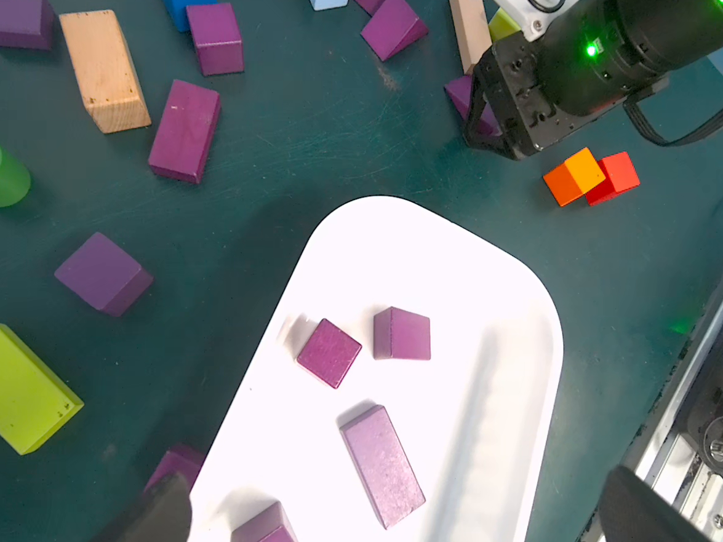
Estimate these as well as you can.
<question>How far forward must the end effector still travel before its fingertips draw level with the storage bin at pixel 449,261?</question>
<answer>It's 7.0 inches.</answer>
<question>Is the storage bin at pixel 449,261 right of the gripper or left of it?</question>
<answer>Right!</answer>
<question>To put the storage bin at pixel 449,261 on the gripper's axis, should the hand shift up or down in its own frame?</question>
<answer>The gripper should go down.</answer>
